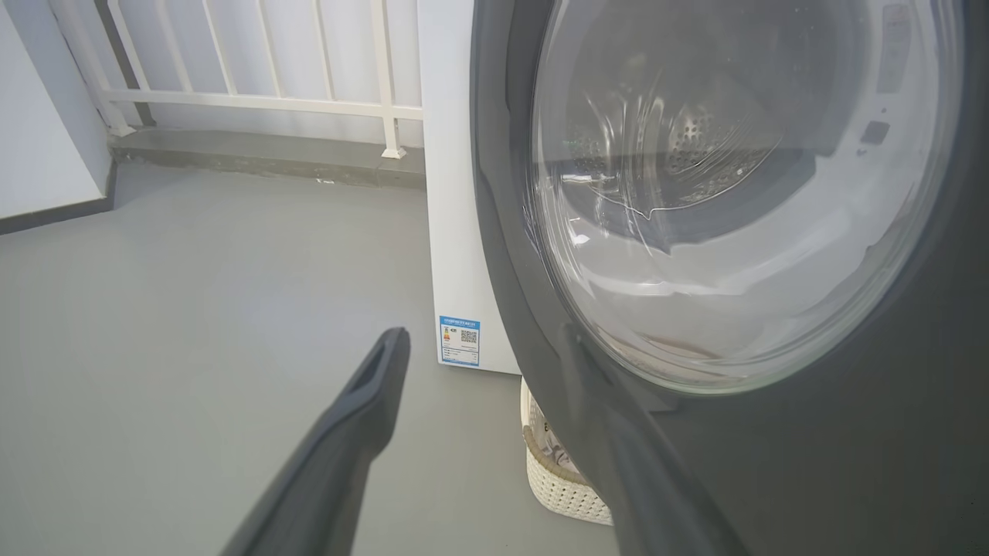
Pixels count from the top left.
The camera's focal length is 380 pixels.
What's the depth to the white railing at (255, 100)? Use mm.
1249

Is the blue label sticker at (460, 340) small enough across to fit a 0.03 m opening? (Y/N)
N

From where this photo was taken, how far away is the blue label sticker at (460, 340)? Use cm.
61.6

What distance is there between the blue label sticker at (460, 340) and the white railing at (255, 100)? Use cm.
118.1

